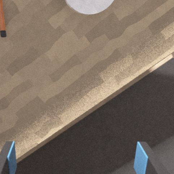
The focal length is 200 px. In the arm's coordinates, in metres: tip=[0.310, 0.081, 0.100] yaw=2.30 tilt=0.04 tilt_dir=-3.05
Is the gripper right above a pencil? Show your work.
Pencil: pixel (1, 18)
Spot straight below the gripper: (65, 86)
Gap right in the image ≈ -0.083 m
Gap up in the image ≈ 0.093 m
Image right, in the arm's axes = (cos(yaw), sin(yaw)) = (cos(2.30), sin(2.30)) = (-0.666, 0.746)
Image up, in the arm's axes = (-sin(yaw), cos(yaw)) = (-0.746, -0.666)
Move = gap right × image right + gap up × image up = -0.083 × (-0.666, 0.746) + 0.093 × (-0.746, -0.666) = (-0.014, -0.124) m
New position = tip + move = (0.310, 0.081) + (-0.014, -0.124) = (0.296, -0.043) m
Length of the move = √((-0.014)² + (-0.124)²) = 0.125 m
Lined up (within 0.02 m)? 0.125 ≥ 0.02, so no
